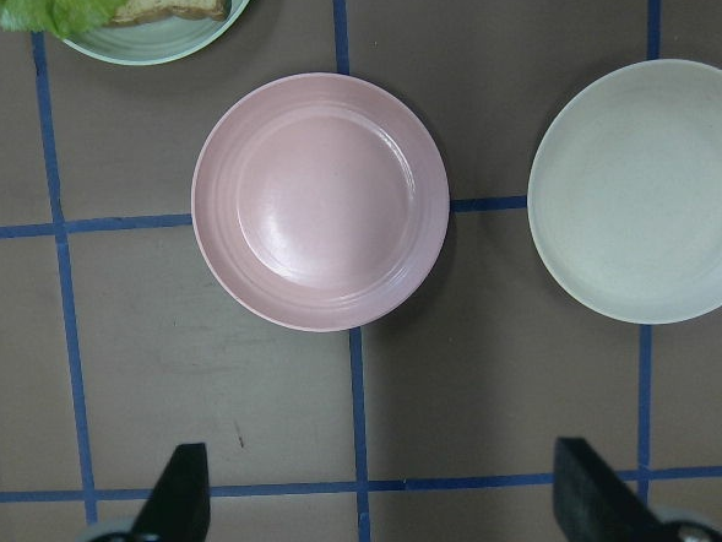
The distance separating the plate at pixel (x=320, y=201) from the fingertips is 32.3 cm.
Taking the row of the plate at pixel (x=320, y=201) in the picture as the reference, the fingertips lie below it.
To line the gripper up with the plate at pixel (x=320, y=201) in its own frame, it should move 2.5 cm left and 6.2 cm up.
